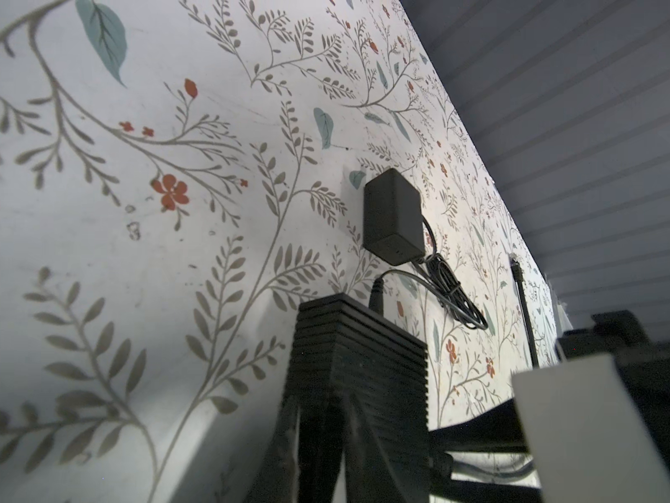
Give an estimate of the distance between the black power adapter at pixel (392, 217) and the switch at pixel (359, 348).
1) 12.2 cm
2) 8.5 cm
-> 2
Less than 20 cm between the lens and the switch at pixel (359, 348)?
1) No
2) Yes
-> 2
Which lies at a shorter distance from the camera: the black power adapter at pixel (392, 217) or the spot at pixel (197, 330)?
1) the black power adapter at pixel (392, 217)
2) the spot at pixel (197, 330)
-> 2
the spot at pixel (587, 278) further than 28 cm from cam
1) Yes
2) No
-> 1
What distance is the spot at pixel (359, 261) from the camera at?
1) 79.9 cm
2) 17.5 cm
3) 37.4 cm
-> 2
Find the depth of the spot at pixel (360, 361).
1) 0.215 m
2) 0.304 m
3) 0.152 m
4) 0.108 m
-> 4
